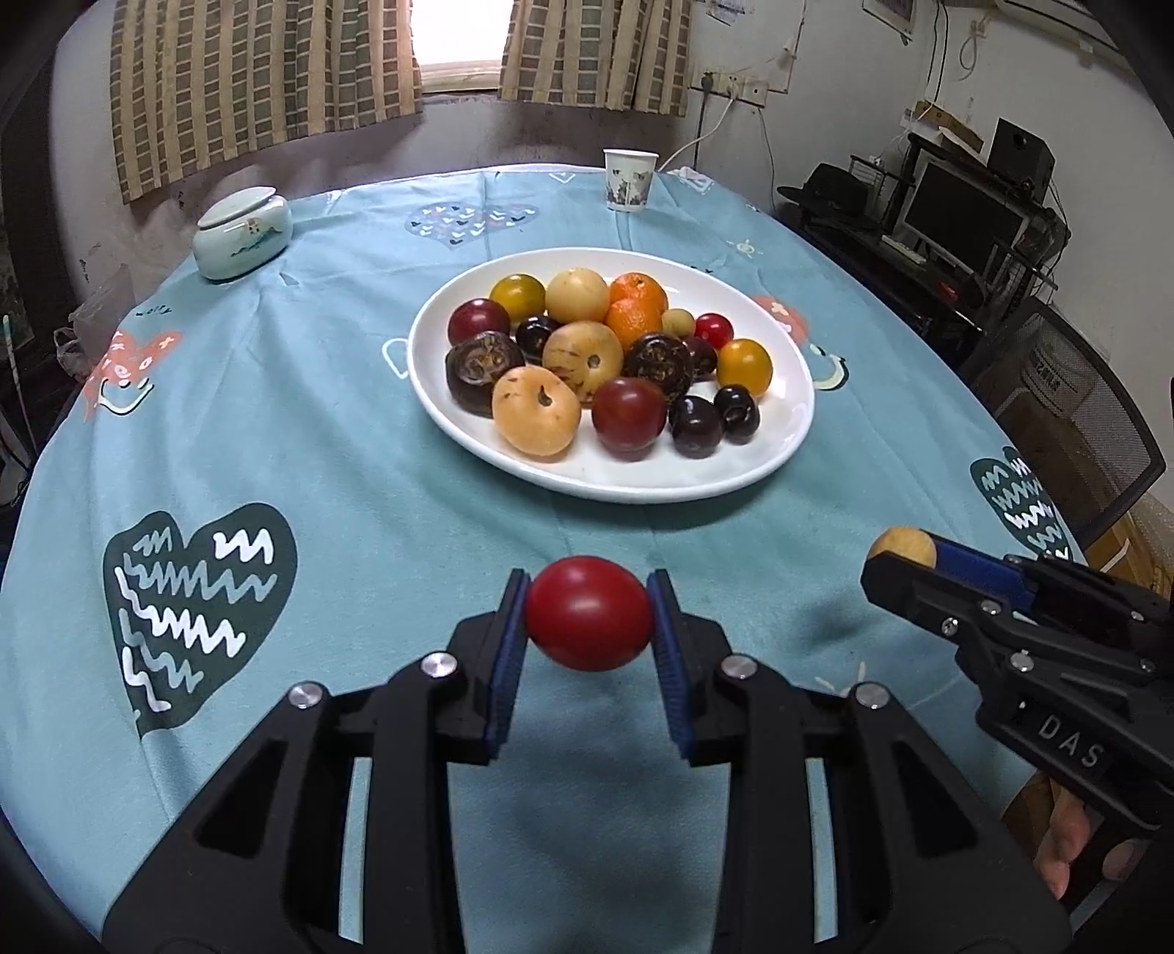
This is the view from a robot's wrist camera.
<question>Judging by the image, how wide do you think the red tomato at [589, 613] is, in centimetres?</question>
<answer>Approximately 3.0 cm.</answer>
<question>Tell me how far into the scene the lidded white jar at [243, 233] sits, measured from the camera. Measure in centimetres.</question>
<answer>Approximately 34.3 cm.</answer>
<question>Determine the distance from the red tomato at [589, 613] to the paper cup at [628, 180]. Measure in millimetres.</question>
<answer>Approximately 566 mm.</answer>
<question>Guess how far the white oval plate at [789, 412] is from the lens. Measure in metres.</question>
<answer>Approximately 0.256 m.</answer>
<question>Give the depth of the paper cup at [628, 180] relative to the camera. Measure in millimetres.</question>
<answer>Approximately 496 mm.</answer>
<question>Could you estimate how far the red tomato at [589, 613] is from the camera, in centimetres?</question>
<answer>Approximately 9.9 cm.</answer>
